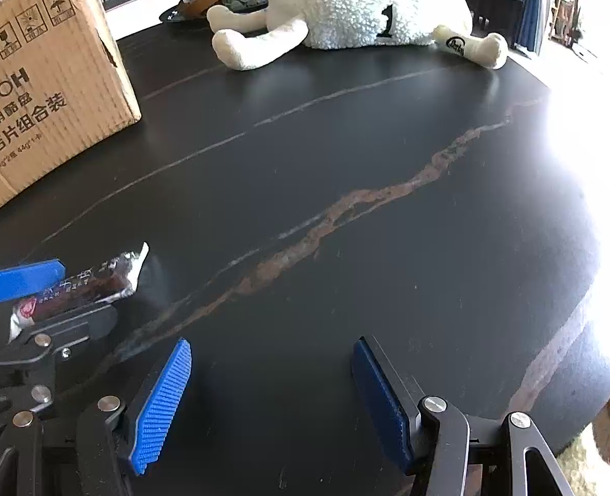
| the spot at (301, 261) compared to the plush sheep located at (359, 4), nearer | spot at (301, 261) |
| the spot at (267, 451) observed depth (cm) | 10.6 |
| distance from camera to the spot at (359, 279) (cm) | 14.6 |
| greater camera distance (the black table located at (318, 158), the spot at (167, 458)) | black table located at (318, 158) |
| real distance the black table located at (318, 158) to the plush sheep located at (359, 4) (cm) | 18.5 |
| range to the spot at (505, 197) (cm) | 17.2 |
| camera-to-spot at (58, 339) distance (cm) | 9.6 |
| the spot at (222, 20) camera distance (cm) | 30.2 |
